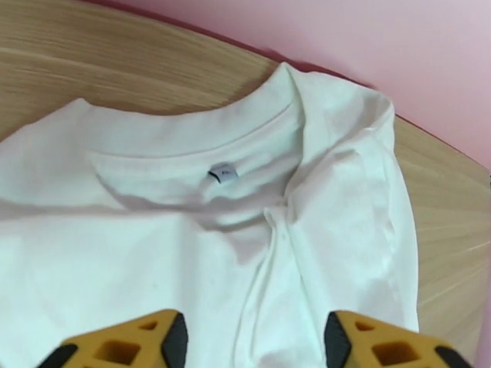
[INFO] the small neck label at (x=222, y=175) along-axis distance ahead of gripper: 11 centimeters
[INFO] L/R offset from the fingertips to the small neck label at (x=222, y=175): left 2 centimeters
